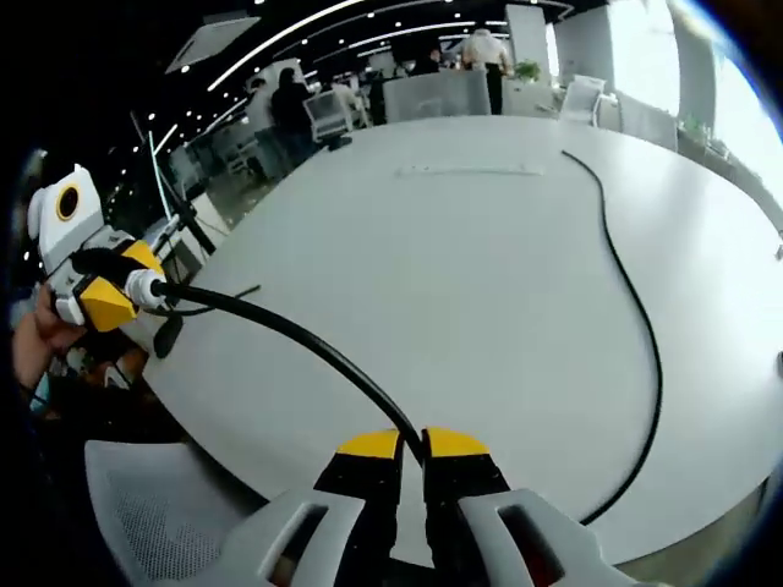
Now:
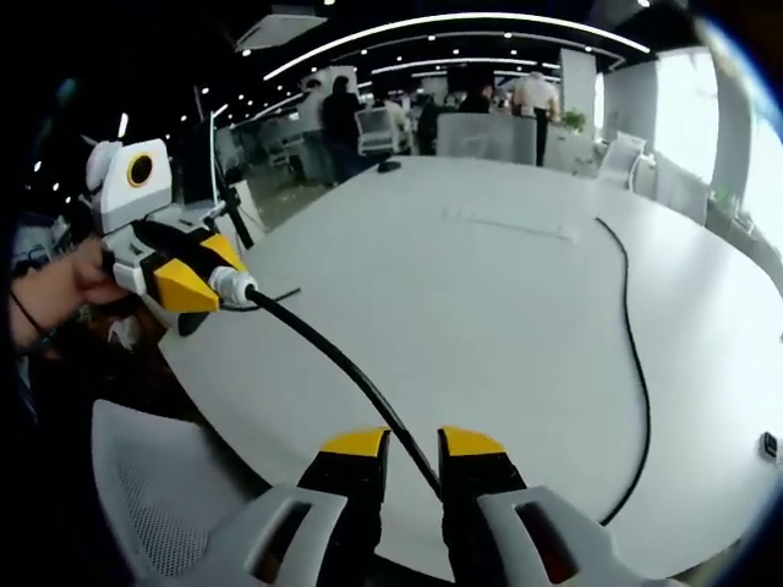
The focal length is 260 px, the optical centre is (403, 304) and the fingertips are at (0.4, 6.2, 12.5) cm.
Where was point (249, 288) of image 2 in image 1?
[155, 284]
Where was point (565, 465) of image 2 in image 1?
[573, 422]
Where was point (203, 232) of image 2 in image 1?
[127, 243]
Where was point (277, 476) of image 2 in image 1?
[273, 490]
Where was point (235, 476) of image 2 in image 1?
[230, 492]
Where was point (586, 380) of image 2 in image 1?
[579, 320]
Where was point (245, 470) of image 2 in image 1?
[239, 486]
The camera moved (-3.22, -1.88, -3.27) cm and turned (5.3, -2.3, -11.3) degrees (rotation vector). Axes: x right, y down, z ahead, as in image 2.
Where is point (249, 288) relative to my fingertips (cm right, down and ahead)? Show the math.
In image 1: (155, 284)
Lens distortion: too large to triangulate
Depth ~ 11.1 cm
Right of the camera ~ -7.5 cm
Down from the camera ~ -0.8 cm
From the fingertips = (right, down, depth) - fingertips = (-7.5, -0.8, 11.1) - (0.4, 6.2, 12.5) = (-7.9, -7.0, -1.4) cm
If I closed now, would that point be between the fingertips? no
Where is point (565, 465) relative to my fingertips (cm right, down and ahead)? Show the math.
In image 1: (573, 422)
Lens distortion: too large to triangulate
Depth ~ 17.9 cm
Right of the camera ~ 15.8 cm
Down from the camera ~ 15.7 cm
From the fingertips = (right, down, depth) - fingertips = (15.8, 15.7, 17.9) - (0.4, 6.2, 12.5) = (15.4, 9.5, 5.4) cm
If I closed now, would that point be between the fingertips? no
